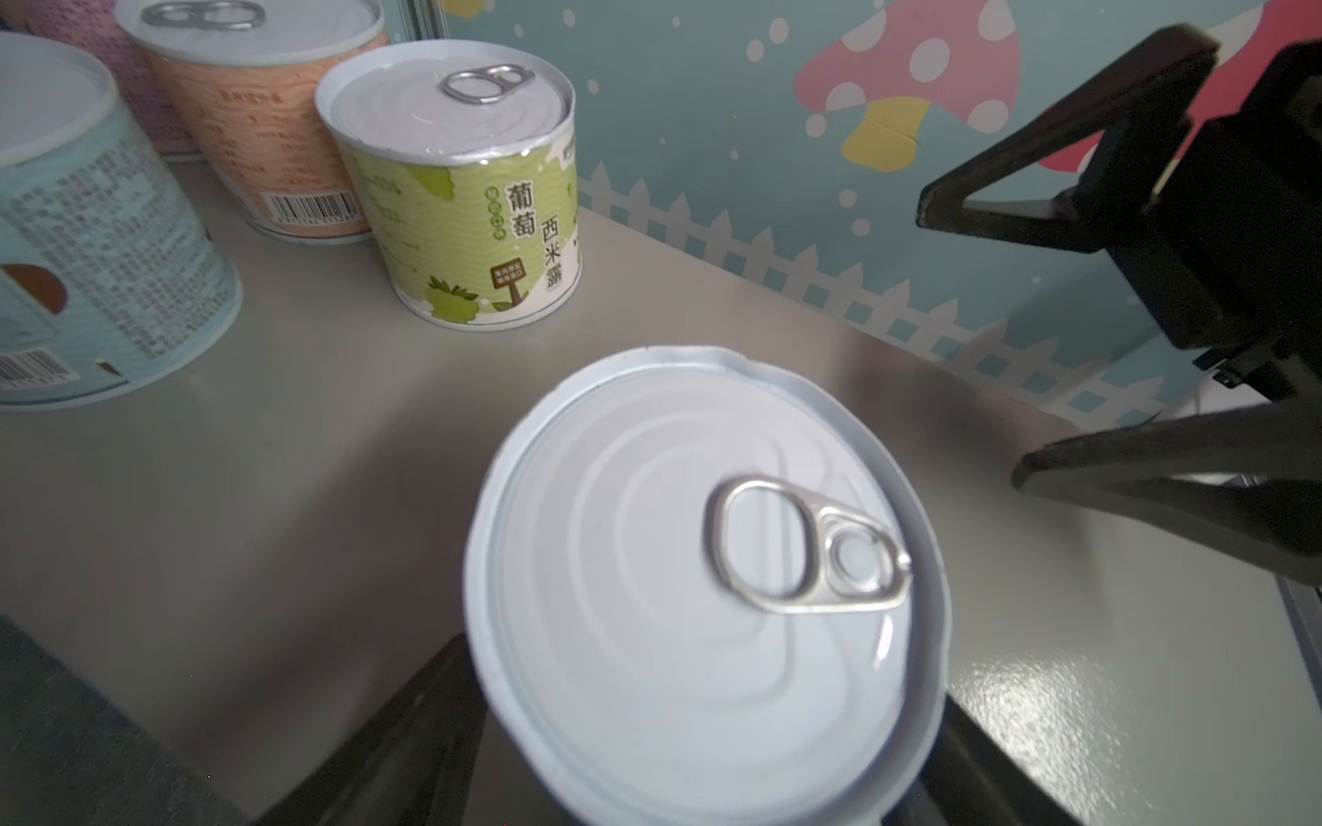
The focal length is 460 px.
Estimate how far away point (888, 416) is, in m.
0.176
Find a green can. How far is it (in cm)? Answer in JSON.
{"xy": [447, 118], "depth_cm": 13.9}
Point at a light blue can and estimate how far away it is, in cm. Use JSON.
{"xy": [121, 294], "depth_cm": 12.7}
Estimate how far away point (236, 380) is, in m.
0.146
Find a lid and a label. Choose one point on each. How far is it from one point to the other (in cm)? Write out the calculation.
Lid: at (217, 32), depth ≈ 14.8 cm
Label: at (475, 228), depth ≈ 14.2 cm
Offset in the image plane ≈ 10.4 cm
Depth offset = 14.8 - 14.2 = 0.6 cm
Distance = √(offset in the image plane² + depth offset²) = √(10.4² + 0.6²) = 10.4 cm
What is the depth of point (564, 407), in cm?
8.0
